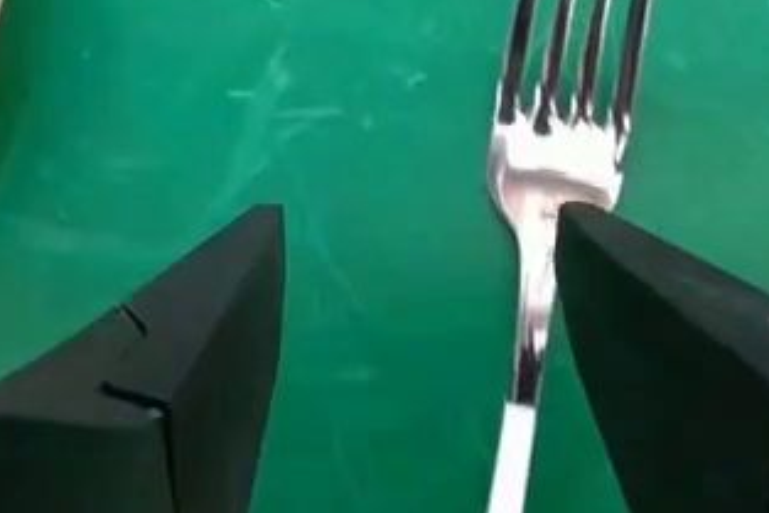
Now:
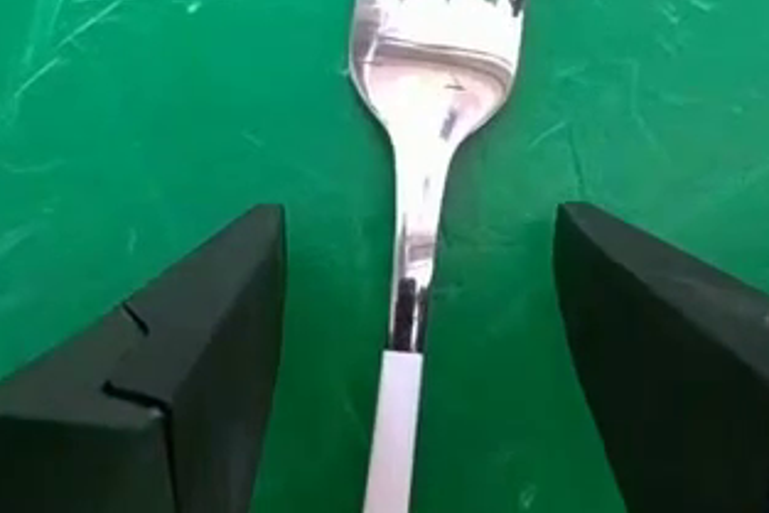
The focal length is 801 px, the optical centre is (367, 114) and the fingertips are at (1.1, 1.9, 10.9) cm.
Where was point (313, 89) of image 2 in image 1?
[456, 190]
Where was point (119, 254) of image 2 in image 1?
[309, 310]
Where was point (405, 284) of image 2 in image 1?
[526, 350]
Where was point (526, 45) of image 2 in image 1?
[631, 164]
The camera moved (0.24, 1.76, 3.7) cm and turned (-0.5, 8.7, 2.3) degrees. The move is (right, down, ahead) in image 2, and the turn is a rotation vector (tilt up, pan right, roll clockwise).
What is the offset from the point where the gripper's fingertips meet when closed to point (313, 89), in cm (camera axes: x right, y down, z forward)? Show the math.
In image 1: (456, 190)
Lens distortion: small
With the camera's turn undone = (456, 190) rotated by (0.5, -8.7, -2.3) degrees = (337, 181)
Disparity in y = 181 - 89 = 92 px
Pixels from centre = 181 - 114 = 67 px
Depth = (focal length * move down - pixels from centre * move ahead) / disparity = (801 * 1.76 - 67 * 3.7) / 92 = (1409.76 - 247.9) / 92 = 1161.86 / 92 = 12.6 cm
Right of the camera = (x - centre x) * depth / focal length = (313 - 367) * 12.6 / 801 = -0.8 cm
Down from the camera = (y - centre y) * depth / focal length = (89 - 114) * 12.6 / 801 = -0.4 cm
From the fingertips = (right, down, depth) - fingertips = (-0.8, -0.4, 12.6) - (1.1, 1.9, 10.9) = (-1.9, -2.3, 1.7) cm
Between the fingers? no
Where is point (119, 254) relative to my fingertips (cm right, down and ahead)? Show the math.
In image 1: (309, 310)
Lens distortion: small
With the camera's turn undone = (309, 310) rotated by (0.5, -8.7, -2.3) degrees = (193, 312)
Disparity in x = 193 - 119 = 74 px
Pixels from centre = 193 - 367 = -174 px
Depth = (focal length * move right - pixels from centre * move ahead) / disparity = (801 * 0.24 - (-174) * 3.7) / 74 = (192.24 - (-643.8)) / 74 = 836.04 / 74 = 11.3 cm
Right of the camera = (x - centre x) * depth / focal length = (119 - 367) * 11.3 / 801 = -3.5 cm
Down from the camera = (y - centre y) * depth / focal length = (254 - 114) * 11.3 / 801 = 2.0 cm
From the fingertips = (right, down, depth) - fingertips = (-3.5, 2.0, 11.3) - (1.1, 1.9, 10.9) = (-4.6, 0.1, 0.4) cm
Between the fingers? maybe
